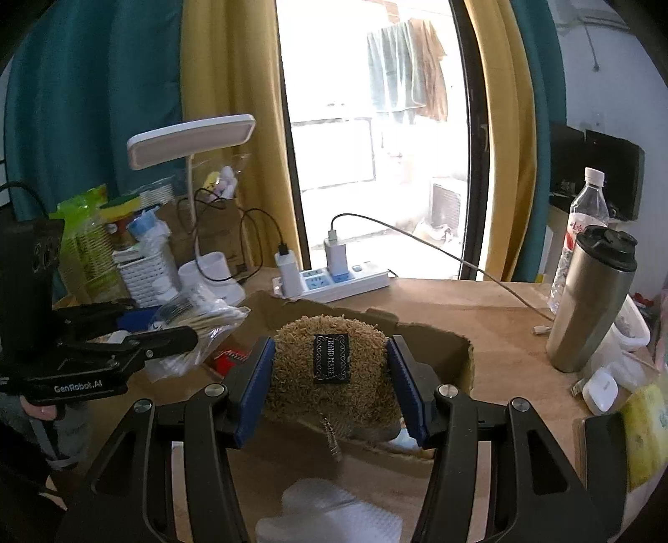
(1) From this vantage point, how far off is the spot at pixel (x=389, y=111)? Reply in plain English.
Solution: The spot at pixel (x=389, y=111) lies at roughly 1392 millimeters from the camera.
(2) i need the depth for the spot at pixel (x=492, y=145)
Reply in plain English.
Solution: The estimated depth of the spot at pixel (x=492, y=145) from the camera is 654 millimeters.
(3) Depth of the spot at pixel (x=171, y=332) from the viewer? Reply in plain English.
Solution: The spot at pixel (x=171, y=332) has a depth from the camera of 146 millimeters.
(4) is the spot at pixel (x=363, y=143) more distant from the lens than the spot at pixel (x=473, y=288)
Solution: yes
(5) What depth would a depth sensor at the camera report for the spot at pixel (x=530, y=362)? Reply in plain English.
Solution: From the lens, the spot at pixel (x=530, y=362) is about 233 millimeters away.
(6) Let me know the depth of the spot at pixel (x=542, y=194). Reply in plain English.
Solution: In camera coordinates, the spot at pixel (x=542, y=194) has a depth of 684 millimeters.
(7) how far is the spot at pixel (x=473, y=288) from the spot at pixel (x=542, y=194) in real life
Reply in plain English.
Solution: Taking depth into account, the spot at pixel (x=542, y=194) and the spot at pixel (x=473, y=288) are 702 millimeters apart.
